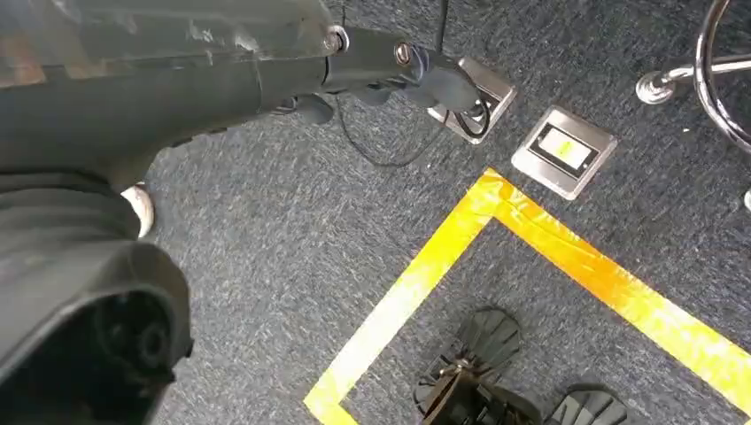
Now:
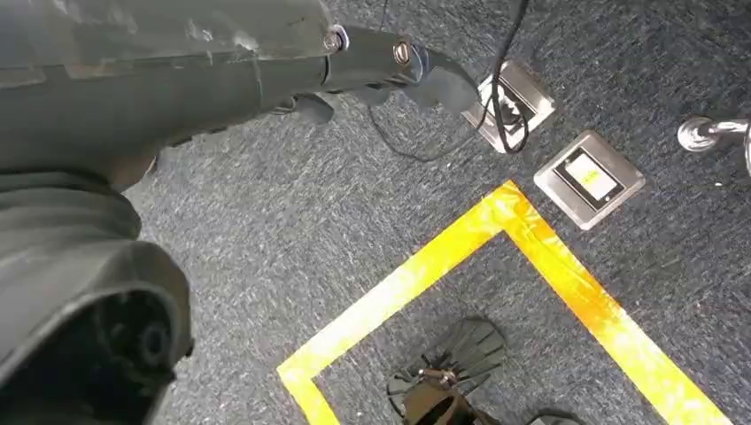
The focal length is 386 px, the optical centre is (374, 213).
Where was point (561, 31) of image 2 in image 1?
[507, 20]
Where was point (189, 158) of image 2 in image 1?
[184, 210]
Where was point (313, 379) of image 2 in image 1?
[341, 403]
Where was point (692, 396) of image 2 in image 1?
[714, 341]
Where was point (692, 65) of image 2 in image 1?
[633, 26]
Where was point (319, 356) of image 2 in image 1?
[342, 379]
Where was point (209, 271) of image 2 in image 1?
[222, 316]
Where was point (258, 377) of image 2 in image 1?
[286, 413]
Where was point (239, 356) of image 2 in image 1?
[265, 395]
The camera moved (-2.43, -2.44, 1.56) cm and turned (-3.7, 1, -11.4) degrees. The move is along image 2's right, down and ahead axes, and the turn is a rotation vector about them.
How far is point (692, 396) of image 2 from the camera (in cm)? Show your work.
Match in image 1: (714, 341)
Lens distortion: small
With the camera's turn undone = (714, 341) rotated by (3.7, -1, 11.4) degrees = (666, 373)
Parallax in x = 666 - 692 = -26 px
Pixels from centre = 666 - 374 = 292 px
Depth = (focal length * move right - pixels from centre * move ahead) / parallax = (386 * (-2.43) - 292 * 1.56) / (-26) = (-937.98 - 455.52) / (-26) = -1393.5 / (-26) = 53.6 cm
